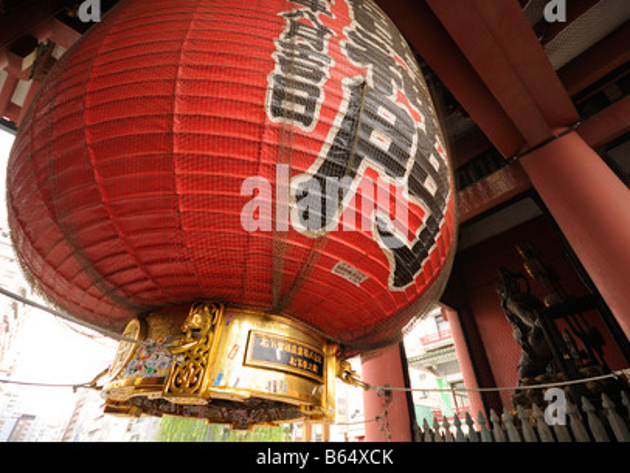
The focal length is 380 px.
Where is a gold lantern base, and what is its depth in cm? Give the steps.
Location: (224, 368)
Endpoints: (112, 365), (348, 371)
Apparent span = sqrt((348 - 112)**2 + (371 - 365)**2) = 236 px
True span ~ 137.3 cm
Distance from the camera = focal length * true span / apparent span = 380 * 137.3 / 236 = 221.1 cm
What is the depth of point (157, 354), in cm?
219.9
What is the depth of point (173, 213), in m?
2.00
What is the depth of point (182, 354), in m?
2.14
